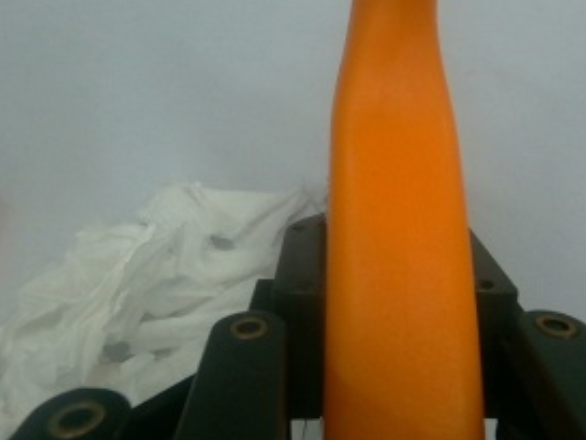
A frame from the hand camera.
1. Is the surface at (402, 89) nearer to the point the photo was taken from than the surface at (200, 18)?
Yes
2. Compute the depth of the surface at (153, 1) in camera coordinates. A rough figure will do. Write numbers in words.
Two hundred forty millimetres
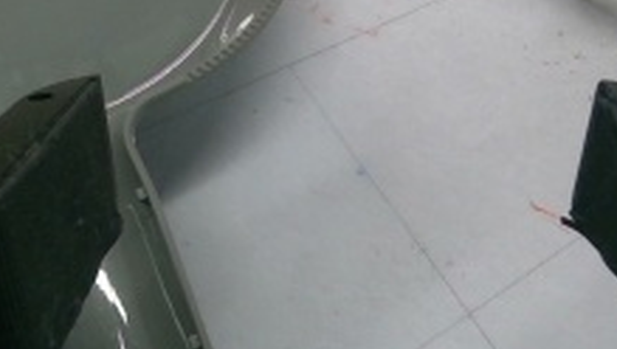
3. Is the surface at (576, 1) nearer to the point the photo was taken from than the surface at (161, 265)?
No
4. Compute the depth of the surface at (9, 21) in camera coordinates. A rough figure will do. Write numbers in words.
One hundred eighty-three millimetres
